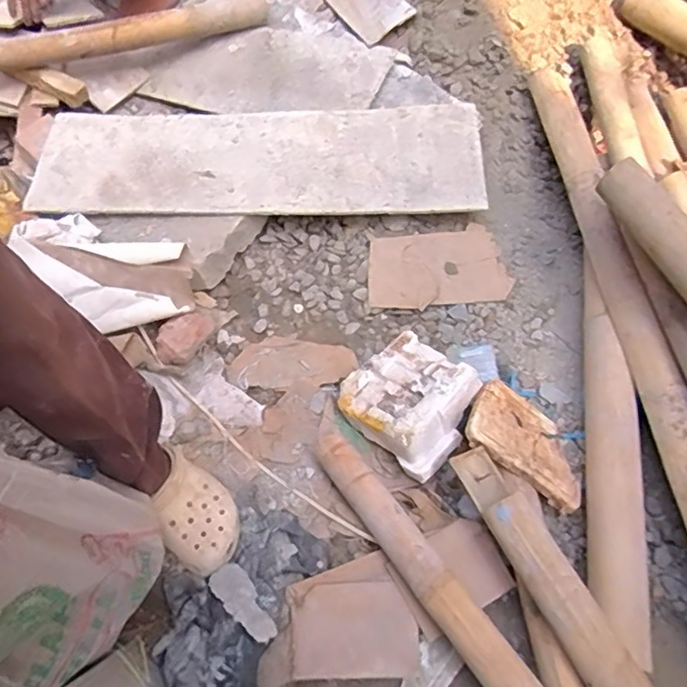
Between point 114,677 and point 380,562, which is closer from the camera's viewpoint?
point 114,677

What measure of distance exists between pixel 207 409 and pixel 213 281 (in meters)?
0.234

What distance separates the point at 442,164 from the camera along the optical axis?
103.7 cm

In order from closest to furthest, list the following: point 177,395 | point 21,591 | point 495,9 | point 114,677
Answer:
point 21,591, point 114,677, point 177,395, point 495,9

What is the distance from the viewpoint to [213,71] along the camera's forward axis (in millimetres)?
1241

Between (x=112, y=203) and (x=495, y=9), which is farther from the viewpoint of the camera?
(x=495, y=9)

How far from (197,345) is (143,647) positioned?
1.480 feet

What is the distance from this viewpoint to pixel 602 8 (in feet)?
3.861

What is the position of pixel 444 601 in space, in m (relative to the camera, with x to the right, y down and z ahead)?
(0.120, 0.307, 0.684)

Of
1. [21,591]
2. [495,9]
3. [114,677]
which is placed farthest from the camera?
[495,9]

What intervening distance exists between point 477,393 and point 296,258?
42.2 cm

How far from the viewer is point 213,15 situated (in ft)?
3.916

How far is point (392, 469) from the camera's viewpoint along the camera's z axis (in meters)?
0.853

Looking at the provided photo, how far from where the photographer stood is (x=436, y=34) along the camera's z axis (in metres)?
1.123

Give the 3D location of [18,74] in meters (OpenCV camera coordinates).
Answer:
(-0.658, -0.545, 1.163)

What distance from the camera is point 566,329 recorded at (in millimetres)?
945

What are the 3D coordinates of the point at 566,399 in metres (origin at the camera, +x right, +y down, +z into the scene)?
(0.345, 0.087, 0.888)

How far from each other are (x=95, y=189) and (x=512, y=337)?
765 mm

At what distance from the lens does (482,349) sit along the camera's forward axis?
93.6 centimetres

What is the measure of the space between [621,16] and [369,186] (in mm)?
674

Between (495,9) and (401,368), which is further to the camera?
(495,9)

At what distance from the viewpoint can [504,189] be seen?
108.3 cm

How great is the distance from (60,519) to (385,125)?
882mm
